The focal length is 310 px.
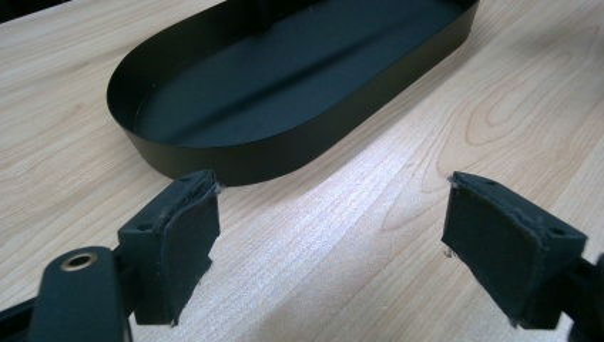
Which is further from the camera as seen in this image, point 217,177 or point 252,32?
point 252,32

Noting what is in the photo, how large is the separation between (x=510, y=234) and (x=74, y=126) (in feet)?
0.83

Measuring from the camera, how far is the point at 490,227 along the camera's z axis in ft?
0.25

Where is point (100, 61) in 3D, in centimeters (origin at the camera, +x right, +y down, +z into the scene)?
(-17.5, -9.5, 26.6)

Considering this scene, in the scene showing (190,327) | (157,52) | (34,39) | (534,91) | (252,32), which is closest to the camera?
(190,327)

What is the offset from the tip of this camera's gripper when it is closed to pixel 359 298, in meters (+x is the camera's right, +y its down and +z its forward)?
(0.014, 0.044, 0.011)

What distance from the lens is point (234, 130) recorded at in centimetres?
19.2

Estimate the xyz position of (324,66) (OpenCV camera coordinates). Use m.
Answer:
(0.016, -0.078, 0.229)

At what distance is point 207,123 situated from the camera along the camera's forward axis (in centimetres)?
19.8

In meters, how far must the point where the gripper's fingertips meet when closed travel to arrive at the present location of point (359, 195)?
0.05

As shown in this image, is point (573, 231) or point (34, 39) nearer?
point (573, 231)

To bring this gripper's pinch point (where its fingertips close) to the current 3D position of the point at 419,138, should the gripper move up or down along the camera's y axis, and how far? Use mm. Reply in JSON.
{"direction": "up", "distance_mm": 26}

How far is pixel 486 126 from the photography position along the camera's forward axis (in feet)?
0.58

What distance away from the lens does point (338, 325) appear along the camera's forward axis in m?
0.12

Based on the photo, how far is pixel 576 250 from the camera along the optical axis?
6.1 cm

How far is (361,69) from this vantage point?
0.22 m

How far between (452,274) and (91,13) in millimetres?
419

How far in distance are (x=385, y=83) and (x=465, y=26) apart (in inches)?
3.73

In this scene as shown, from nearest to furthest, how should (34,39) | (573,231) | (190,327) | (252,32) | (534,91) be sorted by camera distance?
(573,231) → (190,327) → (534,91) → (252,32) → (34,39)

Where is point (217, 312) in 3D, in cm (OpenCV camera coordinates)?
(-3.5, 5.8, 12.5)

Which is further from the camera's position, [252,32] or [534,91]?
[252,32]

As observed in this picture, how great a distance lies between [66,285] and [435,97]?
203mm

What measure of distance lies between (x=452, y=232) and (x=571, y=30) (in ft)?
0.81

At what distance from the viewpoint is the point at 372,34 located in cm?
25.2

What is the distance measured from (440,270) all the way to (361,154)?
7.2 cm

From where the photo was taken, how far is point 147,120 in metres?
0.20

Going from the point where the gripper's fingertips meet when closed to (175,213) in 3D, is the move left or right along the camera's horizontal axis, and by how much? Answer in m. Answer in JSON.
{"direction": "left", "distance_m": 0.040}
